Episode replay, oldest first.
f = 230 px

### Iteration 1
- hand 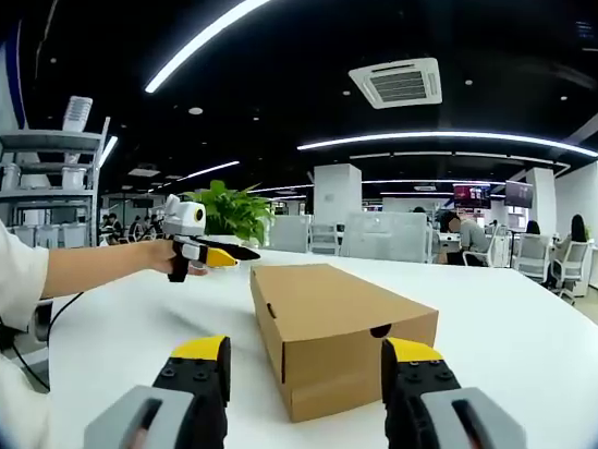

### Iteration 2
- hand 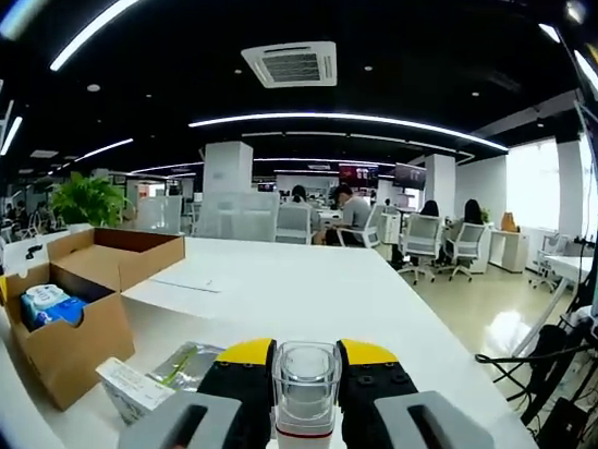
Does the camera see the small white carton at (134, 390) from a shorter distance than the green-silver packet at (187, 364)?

yes

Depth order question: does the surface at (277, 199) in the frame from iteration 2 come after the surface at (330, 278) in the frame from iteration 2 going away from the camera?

yes

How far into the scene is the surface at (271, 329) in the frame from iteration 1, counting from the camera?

The distance between the lens and the surface at (271, 329) in the frame from iteration 1 is 0.198 meters.

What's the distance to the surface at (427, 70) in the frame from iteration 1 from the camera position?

From where the picture was taken, the surface at (427, 70) in the frame from iteration 1 is about 1.638 meters away.

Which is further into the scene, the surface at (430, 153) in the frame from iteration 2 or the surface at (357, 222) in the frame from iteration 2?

Of the surface at (430, 153) in the frame from iteration 2 and the surface at (357, 222) in the frame from iteration 2, the one with the larger depth is the surface at (430, 153) in the frame from iteration 2.

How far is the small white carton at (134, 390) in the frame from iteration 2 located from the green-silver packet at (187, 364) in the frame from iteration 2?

The direct distance between the small white carton at (134, 390) in the frame from iteration 2 and the green-silver packet at (187, 364) in the frame from iteration 2 works out to 0.128 meters.

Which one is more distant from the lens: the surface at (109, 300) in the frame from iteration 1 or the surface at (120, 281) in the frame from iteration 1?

Ranking the surface at (109, 300) in the frame from iteration 1 and the surface at (120, 281) in the frame from iteration 1 by depth, the farther comes out as the surface at (120, 281) in the frame from iteration 1.

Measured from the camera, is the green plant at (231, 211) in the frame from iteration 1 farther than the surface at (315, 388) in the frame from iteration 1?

yes

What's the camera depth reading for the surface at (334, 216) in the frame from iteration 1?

By my estimate, the surface at (334, 216) in the frame from iteration 1 is 5.243 meters from the camera.

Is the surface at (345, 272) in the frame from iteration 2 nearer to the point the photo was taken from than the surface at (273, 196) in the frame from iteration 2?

yes

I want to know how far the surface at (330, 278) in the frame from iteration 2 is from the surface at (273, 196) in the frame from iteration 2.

The segment joining the surface at (330, 278) in the frame from iteration 2 and the surface at (273, 196) in the frame from iteration 2 has a length of 0.674 meters.

